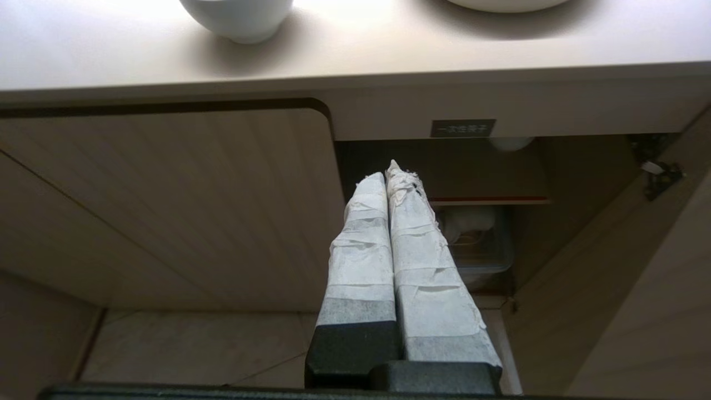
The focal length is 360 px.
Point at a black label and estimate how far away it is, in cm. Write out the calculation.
Pixel: (455, 128)
Edges: (431, 128), (493, 127)
Size in pixels = √((493 − 431)² + (128 − 127)²) = 62 px
Real size ≈ 6.7 cm
Distance from the camera = focal length × real size ÷ size in pixels = 360 × 6.7 ÷ 62 = 38.9 cm
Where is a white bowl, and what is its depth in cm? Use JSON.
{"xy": [243, 20], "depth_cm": 30.6}
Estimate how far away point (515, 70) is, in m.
0.30
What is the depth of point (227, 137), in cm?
38.6
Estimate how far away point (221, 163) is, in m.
0.43
